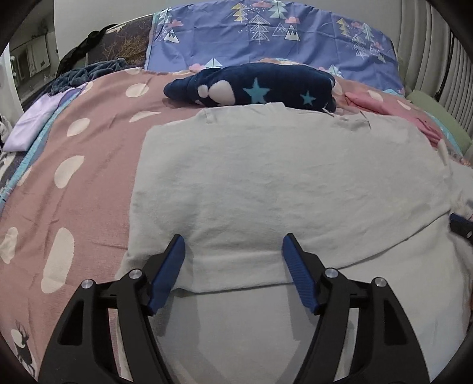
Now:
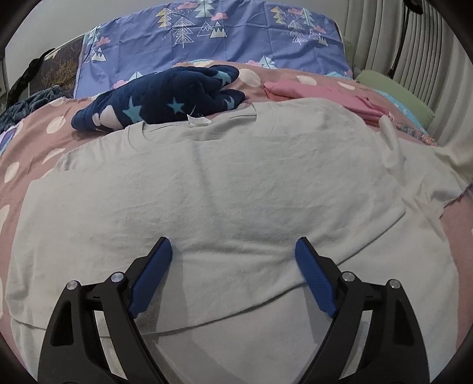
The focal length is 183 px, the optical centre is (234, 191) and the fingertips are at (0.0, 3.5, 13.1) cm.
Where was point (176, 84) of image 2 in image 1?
[311, 80]
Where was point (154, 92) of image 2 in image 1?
[288, 80]
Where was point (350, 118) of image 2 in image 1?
[421, 138]
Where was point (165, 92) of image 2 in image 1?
[301, 84]
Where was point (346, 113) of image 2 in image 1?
[419, 134]
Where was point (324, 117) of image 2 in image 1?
[407, 134]
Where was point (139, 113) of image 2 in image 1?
[265, 95]
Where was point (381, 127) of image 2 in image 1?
[439, 148]
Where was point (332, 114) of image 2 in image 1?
[411, 132]
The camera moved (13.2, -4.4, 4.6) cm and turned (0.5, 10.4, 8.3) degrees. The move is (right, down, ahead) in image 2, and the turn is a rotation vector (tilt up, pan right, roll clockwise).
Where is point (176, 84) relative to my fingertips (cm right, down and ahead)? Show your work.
In image 1: (311, 80)
Lens distortion: too large to triangulate
Depth ≈ 21.1 cm
Right of the camera ≈ -8.0 cm
Down from the camera ≈ -14.7 cm
Offset = (right, down, depth) - fingertips = (-8.0, -14.7, 21.1) - (0.0, 3.5, 13.1) = (-8.0, -18.2, 8.0) cm
Would the fingertips close on that exact spot? no
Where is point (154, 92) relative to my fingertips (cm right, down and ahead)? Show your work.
In image 1: (288, 80)
Lens distortion: too large to triangulate
Depth ≈ 22.3 cm
Right of the camera ≈ -11.8 cm
Down from the camera ≈ -14.7 cm
Offset = (right, down, depth) - fingertips = (-11.8, -14.7, 22.3) - (0.0, 3.5, 13.1) = (-11.8, -18.2, 9.2) cm
Would the fingertips close on that exact spot? no
